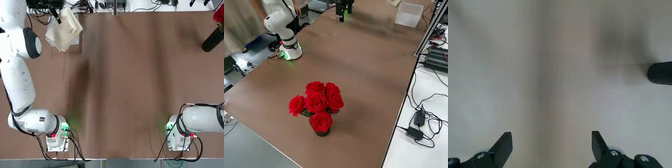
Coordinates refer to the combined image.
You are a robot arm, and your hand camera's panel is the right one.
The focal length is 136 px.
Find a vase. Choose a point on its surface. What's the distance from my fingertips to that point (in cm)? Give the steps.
Where the fingertips would meet: pixel (553, 132), depth: about 15.6 cm
Vase: pixel (659, 73), depth: about 51.9 cm
Ahead = object depth - fingertip depth = 51.9 - 15.6 = 36.3 cm
Right of the fingertips: about 39.3 cm
Down from the fingertips: about -9.8 cm
Distance = sqrt(ahead^2 + right^2 + down^2) = sqrt(36.3^2 + 39.3^2 + (-9.8)^2) = 54.4 cm
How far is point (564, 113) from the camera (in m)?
0.628
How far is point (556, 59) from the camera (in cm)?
60.8
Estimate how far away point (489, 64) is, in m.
0.613
